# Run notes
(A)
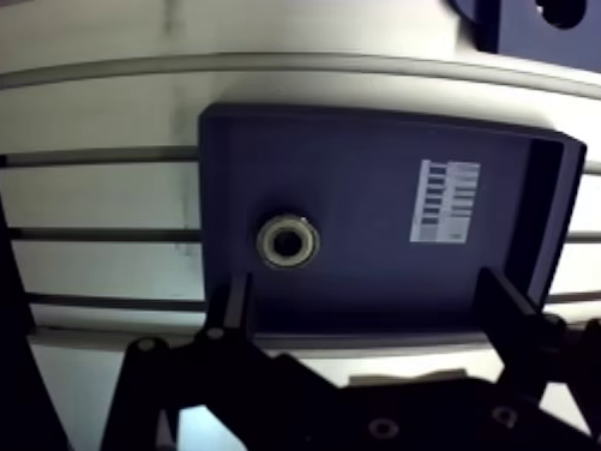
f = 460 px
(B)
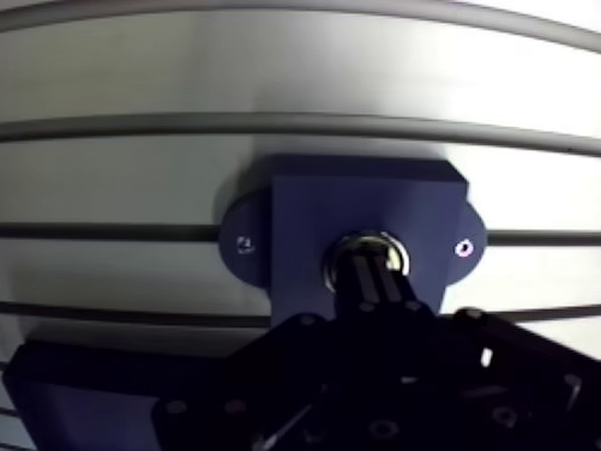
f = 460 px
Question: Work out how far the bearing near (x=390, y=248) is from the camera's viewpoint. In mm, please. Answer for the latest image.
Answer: It's roughly 176 millimetres from the lens.

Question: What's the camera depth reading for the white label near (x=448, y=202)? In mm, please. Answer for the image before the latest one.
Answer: Estimated at 256 millimetres.

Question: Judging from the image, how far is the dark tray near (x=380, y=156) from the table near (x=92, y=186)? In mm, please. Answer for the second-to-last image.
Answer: My estimate is 166 millimetres.

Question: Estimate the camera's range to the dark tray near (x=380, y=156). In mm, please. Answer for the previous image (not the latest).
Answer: Roughly 244 millimetres from the viewpoint.

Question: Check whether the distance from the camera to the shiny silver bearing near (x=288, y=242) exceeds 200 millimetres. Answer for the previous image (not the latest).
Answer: Yes

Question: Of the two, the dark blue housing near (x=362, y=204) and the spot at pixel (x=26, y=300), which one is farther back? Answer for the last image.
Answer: The spot at pixel (x=26, y=300) is deeper.

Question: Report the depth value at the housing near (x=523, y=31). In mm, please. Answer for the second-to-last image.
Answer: It's roughly 199 millimetres from the lens.

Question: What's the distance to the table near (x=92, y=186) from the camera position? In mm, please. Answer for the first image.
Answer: Around 251 millimetres.

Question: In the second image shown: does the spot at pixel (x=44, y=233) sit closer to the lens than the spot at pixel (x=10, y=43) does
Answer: No

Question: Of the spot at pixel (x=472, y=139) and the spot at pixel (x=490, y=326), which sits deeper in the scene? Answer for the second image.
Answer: My answer is the spot at pixel (x=472, y=139).

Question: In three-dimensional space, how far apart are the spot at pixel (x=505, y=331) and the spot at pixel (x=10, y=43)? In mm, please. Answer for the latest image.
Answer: About 212 millimetres.

